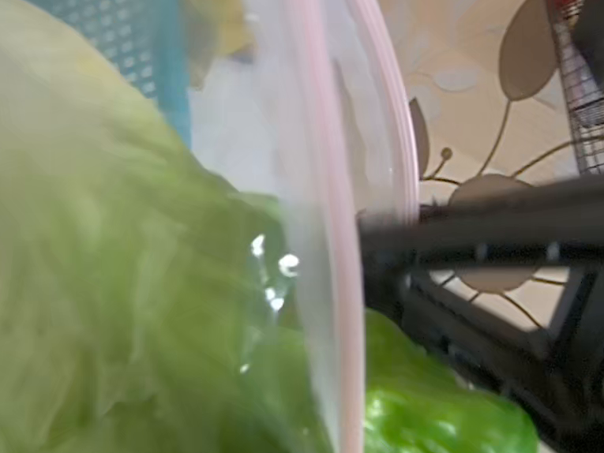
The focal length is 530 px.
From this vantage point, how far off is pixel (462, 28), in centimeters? 71.4 cm, roughly.
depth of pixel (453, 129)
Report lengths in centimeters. The camera is 72.5 cm from pixel (453, 129).
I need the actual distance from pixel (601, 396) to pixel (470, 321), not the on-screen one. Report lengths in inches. Just about 1.4 in.
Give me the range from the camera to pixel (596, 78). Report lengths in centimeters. Roughly 53.4 cm from the viewpoint.
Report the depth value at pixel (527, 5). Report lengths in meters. Estimated at 0.663 m.
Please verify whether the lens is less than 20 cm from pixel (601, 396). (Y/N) Y.
